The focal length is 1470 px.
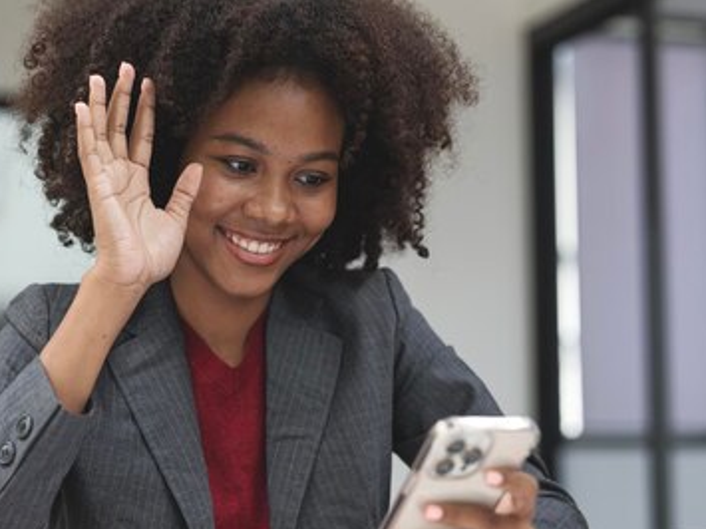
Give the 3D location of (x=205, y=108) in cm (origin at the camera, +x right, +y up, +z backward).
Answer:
(-17, 18, -173)

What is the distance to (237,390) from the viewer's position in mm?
1761

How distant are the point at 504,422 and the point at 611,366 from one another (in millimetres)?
3465

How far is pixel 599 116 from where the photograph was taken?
4714 mm

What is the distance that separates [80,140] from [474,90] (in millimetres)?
611

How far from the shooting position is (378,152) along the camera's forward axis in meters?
1.89

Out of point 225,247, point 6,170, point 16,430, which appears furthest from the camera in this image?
point 6,170

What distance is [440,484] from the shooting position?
1260 millimetres

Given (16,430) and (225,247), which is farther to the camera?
(225,247)

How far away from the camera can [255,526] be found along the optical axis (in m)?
1.68

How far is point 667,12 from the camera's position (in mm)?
4267

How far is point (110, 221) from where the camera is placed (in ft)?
5.02

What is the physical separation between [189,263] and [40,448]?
1.38 feet

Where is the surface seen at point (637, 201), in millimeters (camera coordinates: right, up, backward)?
(868, 192, -4524)

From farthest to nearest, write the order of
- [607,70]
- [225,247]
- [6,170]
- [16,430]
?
[6,170] → [607,70] → [225,247] → [16,430]

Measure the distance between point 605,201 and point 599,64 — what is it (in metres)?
0.44

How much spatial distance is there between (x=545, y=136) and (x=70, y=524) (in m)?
3.42

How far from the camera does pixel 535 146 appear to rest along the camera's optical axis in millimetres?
4839

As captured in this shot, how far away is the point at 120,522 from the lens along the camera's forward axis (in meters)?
1.60

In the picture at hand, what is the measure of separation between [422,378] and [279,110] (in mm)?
386

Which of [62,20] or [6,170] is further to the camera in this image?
[6,170]

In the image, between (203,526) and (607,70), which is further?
(607,70)

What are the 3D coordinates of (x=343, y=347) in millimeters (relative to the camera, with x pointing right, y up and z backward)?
(-12, -101, -1802)
